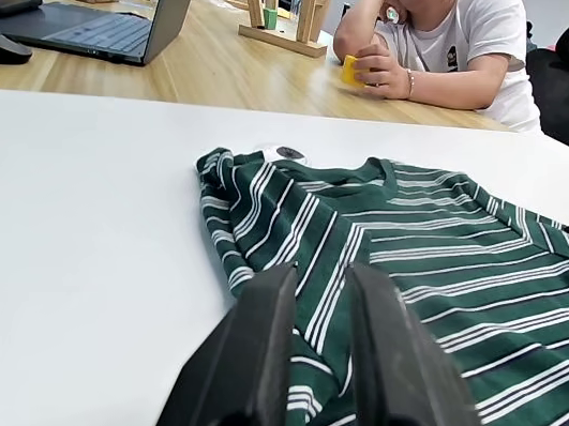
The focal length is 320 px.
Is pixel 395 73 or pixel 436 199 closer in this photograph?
pixel 436 199

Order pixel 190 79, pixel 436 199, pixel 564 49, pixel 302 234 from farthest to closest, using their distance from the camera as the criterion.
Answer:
pixel 564 49 > pixel 190 79 > pixel 436 199 > pixel 302 234

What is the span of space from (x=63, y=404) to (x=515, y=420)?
0.194 metres

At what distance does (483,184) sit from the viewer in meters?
0.373

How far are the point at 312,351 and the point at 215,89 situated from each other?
0.414 meters

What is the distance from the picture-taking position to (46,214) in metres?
0.206

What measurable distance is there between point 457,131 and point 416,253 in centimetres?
39.7

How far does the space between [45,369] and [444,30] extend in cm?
99.5

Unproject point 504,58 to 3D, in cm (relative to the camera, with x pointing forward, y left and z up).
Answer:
(70.6, -48.5, 34.1)

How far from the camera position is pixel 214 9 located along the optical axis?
1.089 metres

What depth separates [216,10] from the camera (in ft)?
3.613

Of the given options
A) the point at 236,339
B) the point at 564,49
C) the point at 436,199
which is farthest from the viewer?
the point at 564,49

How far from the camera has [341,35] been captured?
2.541ft

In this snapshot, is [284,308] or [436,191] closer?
[284,308]

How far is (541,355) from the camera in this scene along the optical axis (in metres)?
0.164

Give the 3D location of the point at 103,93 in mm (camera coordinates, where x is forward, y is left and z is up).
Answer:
(381, 195, 128)

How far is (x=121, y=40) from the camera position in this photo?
54.4 centimetres

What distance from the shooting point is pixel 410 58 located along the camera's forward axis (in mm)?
872

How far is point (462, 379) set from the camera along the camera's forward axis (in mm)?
56

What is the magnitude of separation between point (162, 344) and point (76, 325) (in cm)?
3.9

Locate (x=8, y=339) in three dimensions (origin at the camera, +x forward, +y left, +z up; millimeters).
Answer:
(142, 116, -54)

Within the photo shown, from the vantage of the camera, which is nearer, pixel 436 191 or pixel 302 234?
pixel 302 234
